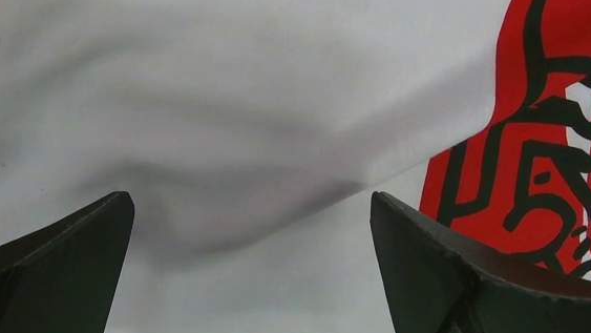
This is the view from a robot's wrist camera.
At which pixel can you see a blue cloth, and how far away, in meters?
Can't see any blue cloth
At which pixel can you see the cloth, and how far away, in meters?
192,36, 0.15 m
